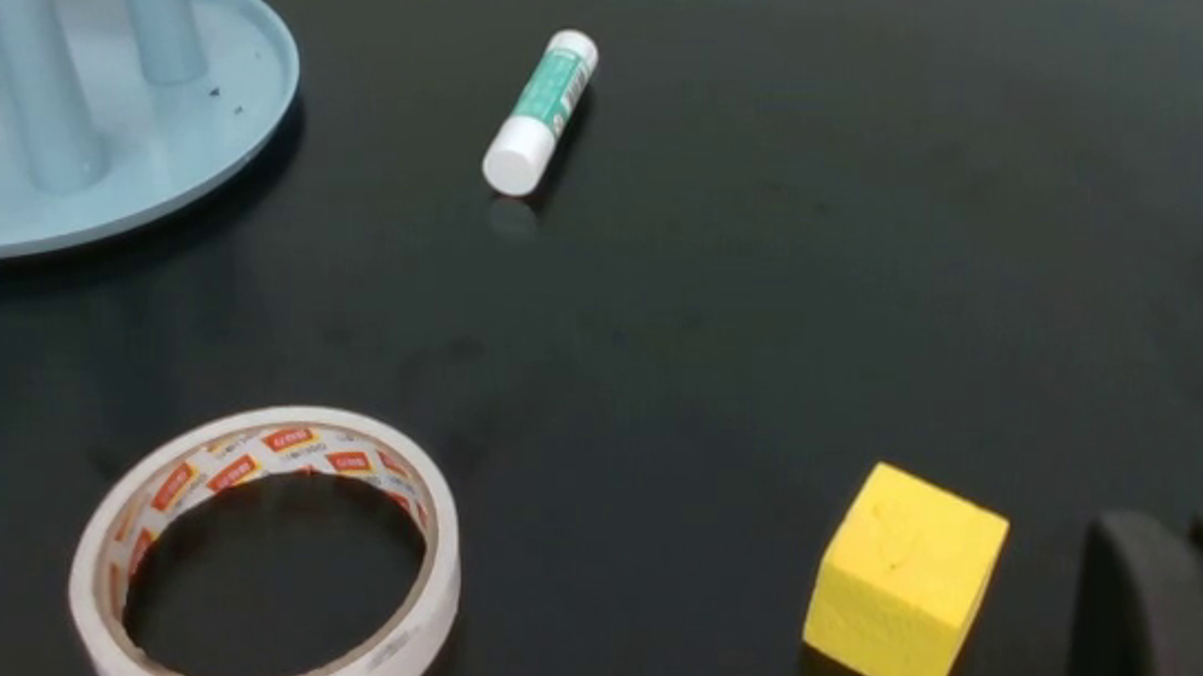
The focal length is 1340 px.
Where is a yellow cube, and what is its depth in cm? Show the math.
Pixel: (905, 581)
Edge pixels: (857, 675), (944, 491)
Span in the image = √((944 − 857)² + (675 − 491)²) = 204 px
True span ≈ 5.1 cm
Distance = focal length × true span / span in the image = 1340 × 5.1 / 204 = 33.5 cm
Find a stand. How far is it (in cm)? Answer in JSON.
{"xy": [240, 100], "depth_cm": 50.5}
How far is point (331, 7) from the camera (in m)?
0.569
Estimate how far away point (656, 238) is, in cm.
46.3
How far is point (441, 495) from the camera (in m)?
0.352
